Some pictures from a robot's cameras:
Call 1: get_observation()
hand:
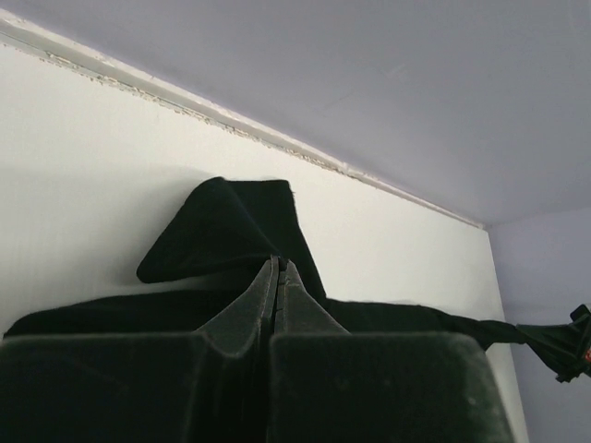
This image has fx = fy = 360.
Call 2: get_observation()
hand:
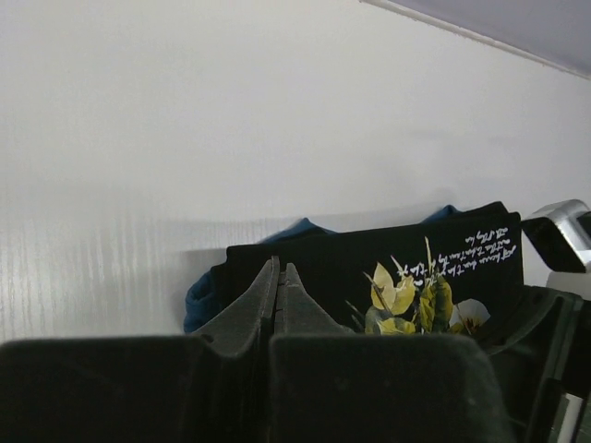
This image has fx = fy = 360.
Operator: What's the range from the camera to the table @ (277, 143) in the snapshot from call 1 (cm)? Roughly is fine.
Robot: 34 centimetres
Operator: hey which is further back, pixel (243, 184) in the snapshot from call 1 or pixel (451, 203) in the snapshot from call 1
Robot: pixel (451, 203) in the snapshot from call 1
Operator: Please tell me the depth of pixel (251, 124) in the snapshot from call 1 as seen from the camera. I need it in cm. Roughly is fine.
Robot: 31 centimetres
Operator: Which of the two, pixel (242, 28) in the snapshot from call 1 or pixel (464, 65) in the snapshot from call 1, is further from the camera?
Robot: pixel (464, 65) in the snapshot from call 1
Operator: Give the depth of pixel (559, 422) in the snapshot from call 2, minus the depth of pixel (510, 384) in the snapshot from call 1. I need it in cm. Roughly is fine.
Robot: -52 centimetres
